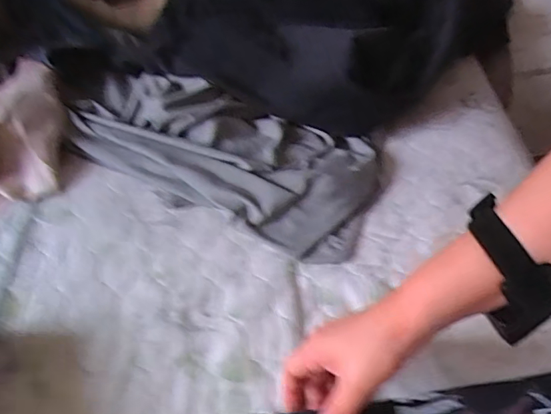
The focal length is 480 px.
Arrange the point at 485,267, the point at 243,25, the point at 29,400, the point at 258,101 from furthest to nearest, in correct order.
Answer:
the point at 243,25
the point at 258,101
the point at 29,400
the point at 485,267

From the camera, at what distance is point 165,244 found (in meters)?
0.510

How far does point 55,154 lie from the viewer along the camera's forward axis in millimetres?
564

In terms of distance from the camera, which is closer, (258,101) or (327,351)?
(327,351)

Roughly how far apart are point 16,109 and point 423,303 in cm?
49.0

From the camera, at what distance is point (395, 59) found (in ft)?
2.055

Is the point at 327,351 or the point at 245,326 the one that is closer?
the point at 327,351

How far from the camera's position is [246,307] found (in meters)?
0.464

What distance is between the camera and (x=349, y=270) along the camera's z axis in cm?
49.6

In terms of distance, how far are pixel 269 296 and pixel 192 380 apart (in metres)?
0.106

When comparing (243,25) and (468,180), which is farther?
(243,25)

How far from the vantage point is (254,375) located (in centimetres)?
42.3

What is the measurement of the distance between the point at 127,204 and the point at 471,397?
38.9cm

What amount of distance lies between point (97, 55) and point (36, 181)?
0.625 feet

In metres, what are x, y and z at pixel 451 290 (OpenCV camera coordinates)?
(0.120, 0.057, 0.327)

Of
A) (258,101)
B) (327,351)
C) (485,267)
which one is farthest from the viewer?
(258,101)

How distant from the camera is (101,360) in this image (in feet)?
1.415

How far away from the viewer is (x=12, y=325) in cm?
45.0

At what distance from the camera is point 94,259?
497 mm

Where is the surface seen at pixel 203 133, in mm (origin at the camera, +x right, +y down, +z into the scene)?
(-85, -86, 565)

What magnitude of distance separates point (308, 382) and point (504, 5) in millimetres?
706

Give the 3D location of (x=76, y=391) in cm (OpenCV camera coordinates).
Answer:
(-17.1, 15.8, 41.4)

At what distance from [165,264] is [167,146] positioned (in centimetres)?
14.3
